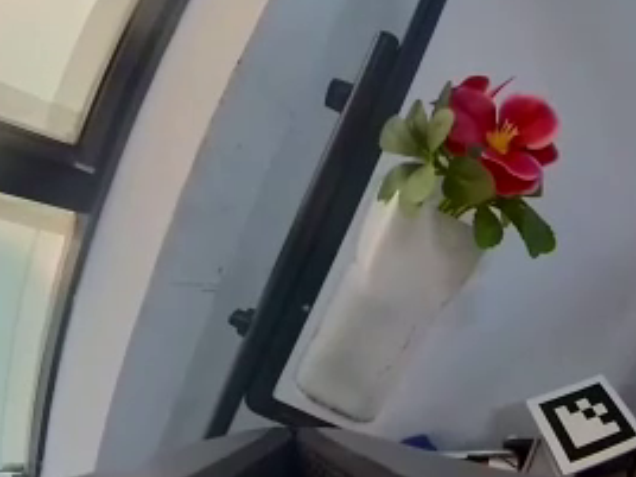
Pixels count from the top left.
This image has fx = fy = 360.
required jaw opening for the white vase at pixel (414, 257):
6.1 centimetres.
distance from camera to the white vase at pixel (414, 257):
20.4 centimetres.
